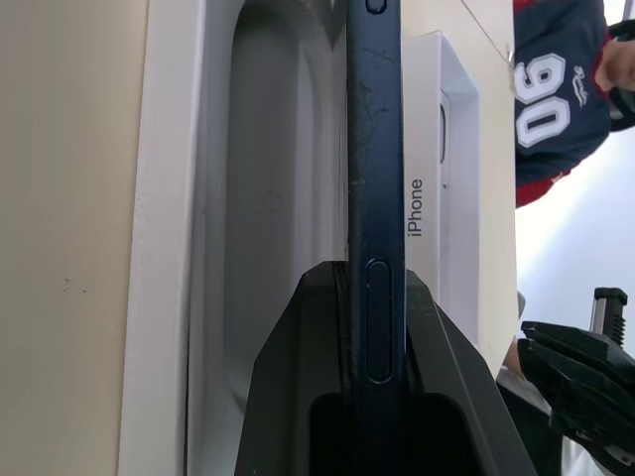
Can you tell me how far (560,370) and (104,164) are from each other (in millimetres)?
171

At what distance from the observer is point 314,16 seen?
0.416ft

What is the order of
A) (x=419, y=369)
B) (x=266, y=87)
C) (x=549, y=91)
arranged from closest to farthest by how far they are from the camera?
1. (x=419, y=369)
2. (x=266, y=87)
3. (x=549, y=91)

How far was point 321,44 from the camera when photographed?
12.8 cm

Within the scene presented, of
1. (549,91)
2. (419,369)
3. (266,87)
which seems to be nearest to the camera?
(419,369)

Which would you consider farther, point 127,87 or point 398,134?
point 127,87

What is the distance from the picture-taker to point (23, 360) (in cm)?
8.2

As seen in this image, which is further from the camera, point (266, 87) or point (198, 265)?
point (266, 87)

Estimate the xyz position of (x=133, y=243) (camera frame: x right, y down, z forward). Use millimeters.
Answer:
(-46, 1, 97)

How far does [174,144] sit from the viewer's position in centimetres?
9.0

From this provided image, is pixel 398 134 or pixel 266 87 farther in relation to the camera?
pixel 266 87

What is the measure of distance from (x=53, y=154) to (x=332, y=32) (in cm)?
9.0

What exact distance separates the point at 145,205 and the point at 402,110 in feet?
0.214

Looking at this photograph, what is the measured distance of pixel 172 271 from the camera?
8.9cm

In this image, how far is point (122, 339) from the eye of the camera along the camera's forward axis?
3.80 inches

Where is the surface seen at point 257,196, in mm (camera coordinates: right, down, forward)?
(-19, -13, 123)

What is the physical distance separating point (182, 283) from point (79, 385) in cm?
3.5

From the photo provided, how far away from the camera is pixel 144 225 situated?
0.313 feet

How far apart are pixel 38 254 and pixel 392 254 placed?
0.249 ft

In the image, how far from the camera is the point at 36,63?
0.083m

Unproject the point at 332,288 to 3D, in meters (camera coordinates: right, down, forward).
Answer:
(0.003, 0.010, 0.077)

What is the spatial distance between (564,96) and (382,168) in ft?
3.237

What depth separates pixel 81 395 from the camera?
9.0 centimetres
